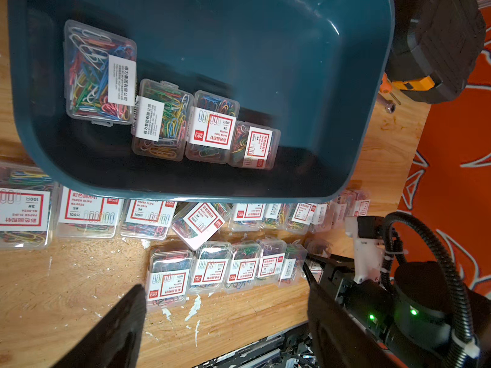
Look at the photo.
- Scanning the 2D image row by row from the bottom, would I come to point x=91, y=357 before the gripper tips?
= yes
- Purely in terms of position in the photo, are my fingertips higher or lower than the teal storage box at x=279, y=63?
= lower
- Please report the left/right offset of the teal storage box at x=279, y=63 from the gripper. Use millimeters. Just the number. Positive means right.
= 70
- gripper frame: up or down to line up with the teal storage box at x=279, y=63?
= up
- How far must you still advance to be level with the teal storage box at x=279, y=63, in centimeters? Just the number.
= 24.4
